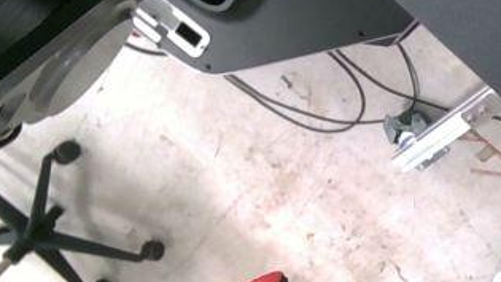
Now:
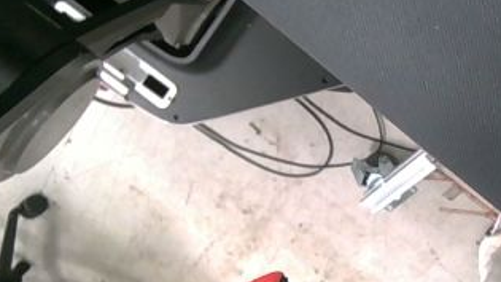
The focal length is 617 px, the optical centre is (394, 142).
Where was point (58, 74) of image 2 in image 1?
[90, 12]
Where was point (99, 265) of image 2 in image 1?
[130, 213]
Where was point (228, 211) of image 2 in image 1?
[257, 164]
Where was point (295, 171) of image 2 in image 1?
[325, 126]
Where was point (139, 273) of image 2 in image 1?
[168, 222]
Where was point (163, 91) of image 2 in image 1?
[195, 40]
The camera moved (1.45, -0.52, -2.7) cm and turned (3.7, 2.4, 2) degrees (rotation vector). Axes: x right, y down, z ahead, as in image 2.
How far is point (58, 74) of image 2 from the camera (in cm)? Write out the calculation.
Match in image 1: (90, 12)
Lens distortion: small
Without the rotation = (90, 12) rotated by (-3.7, -2.4, -2) degrees = (57, 62)
Shift in y = 62 - 74 = -12 px
Pixels from centre = 62 - 142 = -80 px
Depth = (focal length × move down - pixels from centre × move ahead) / shift = (617 × (-0.52) - (-80) × (-2.7)) / (-12) = (-320.84 - 216) / (-12) = -536.84 / (-12) = 44.7 cm
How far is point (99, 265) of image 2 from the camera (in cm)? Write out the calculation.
Match in image 1: (130, 213)
Lens distortion: small
Without the rotation = (130, 213) rotated by (-3.7, -2.4, -2) degrees = (99, 265)
Shift in x = 99 - 99 = 0 px, too small to triangulate
Depth by eye ≈ 200.5 cm
